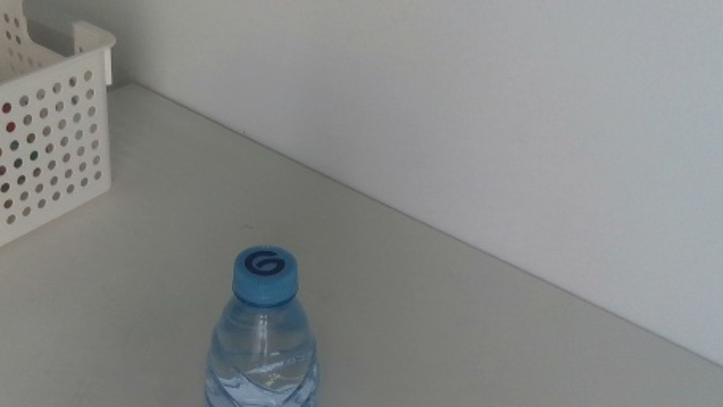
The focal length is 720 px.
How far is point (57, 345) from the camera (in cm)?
55.4
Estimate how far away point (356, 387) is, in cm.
52.9
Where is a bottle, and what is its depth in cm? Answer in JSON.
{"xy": [264, 360], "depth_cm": 36.9}
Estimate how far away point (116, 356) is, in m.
0.55
